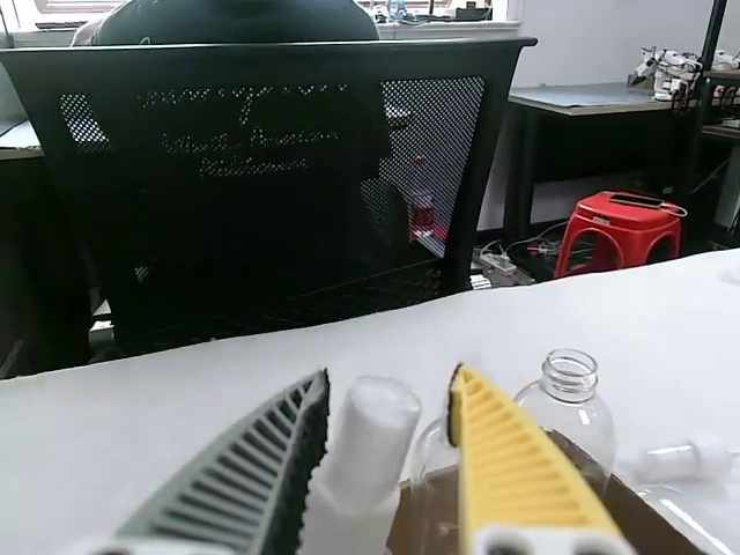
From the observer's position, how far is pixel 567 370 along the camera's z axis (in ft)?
0.614

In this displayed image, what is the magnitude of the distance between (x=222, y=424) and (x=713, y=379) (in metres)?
0.323

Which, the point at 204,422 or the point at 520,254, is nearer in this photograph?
the point at 204,422

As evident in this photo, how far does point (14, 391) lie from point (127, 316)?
203mm

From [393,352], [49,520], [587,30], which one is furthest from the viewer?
[587,30]

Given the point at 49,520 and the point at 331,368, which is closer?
the point at 49,520

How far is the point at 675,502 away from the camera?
263 millimetres

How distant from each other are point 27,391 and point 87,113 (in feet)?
0.726

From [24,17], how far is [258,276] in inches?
71.75

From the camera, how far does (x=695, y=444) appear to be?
296 millimetres

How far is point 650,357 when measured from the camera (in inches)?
14.73

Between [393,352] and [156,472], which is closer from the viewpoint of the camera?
[156,472]

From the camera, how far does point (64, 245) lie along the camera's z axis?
1669 mm

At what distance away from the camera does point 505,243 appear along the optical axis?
2.422 m

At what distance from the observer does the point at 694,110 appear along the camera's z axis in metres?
1.813

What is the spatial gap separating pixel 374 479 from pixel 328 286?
491 millimetres

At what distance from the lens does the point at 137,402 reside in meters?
0.343

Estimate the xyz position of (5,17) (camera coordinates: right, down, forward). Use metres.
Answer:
(-1.170, -0.837, 1.656)

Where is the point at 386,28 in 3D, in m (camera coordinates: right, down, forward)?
(0.064, -0.939, 1.964)

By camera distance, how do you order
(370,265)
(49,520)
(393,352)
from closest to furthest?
(49,520), (393,352), (370,265)

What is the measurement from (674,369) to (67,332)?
5.974 feet

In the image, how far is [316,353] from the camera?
386 millimetres

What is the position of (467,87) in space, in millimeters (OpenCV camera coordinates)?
(96, -188, 514)
